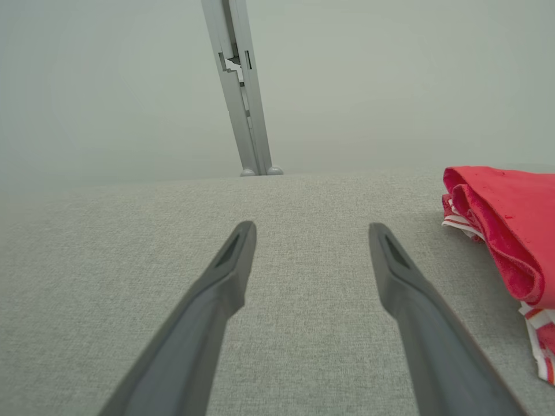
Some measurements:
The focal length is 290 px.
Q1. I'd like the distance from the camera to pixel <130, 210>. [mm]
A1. About 375 millimeters.

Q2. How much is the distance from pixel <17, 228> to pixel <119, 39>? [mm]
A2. About 421 millimeters.

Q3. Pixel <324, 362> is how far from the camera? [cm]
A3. About 18.2 centimeters.

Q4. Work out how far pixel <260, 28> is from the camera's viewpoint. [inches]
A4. About 22.0 inches.

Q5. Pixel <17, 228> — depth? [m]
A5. About 0.382 meters.

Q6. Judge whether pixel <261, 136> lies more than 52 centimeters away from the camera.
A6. Yes.

